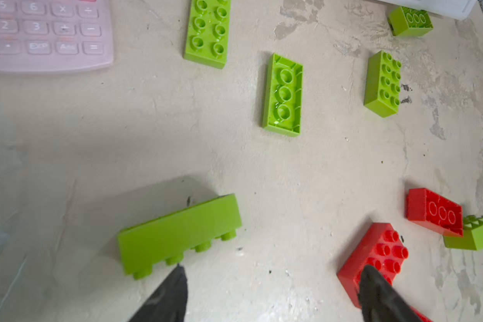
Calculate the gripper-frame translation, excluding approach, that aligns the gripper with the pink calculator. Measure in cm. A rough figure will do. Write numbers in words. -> left fourteen centimetres / up eight centimetres
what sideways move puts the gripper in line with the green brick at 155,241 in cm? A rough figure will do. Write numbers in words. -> left six centimetres
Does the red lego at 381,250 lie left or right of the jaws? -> right
